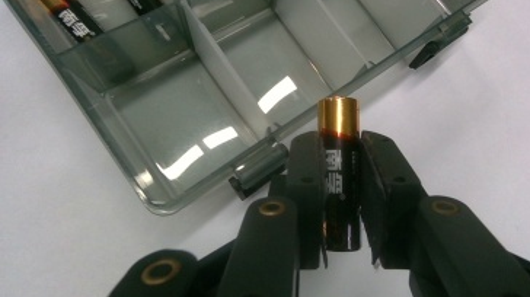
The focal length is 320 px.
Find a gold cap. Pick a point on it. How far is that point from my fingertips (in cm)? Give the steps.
Where the fingertips would meet: at (335, 159), depth ≈ 11.4 cm
Gold cap: at (337, 108), depth ≈ 9.3 cm
Ahead = object depth − fingertip depth = 9.3 − 11.4 = -2.1 cm
Right of the fingertips ≈ -0.1 cm
Down from the fingertips ≈ -1.6 cm
Distance = √(ahead² + right² + down²) = √((-2.1)² + (-0.1)² + (-1.6)²) = 2.6 cm
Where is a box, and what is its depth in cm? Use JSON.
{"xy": [204, 74], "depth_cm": 15.7}
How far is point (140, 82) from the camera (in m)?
0.15
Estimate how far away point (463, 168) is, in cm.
18.0
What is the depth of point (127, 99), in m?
0.15
